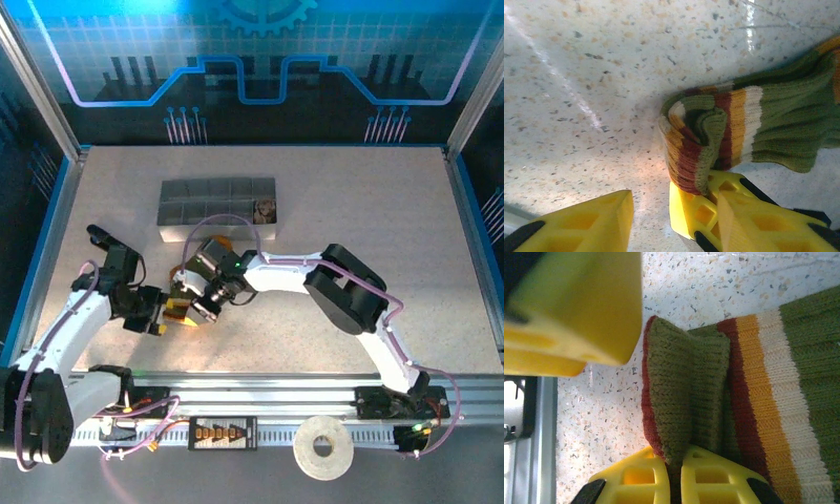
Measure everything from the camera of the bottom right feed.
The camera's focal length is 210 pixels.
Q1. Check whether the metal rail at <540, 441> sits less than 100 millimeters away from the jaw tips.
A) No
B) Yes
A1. A)

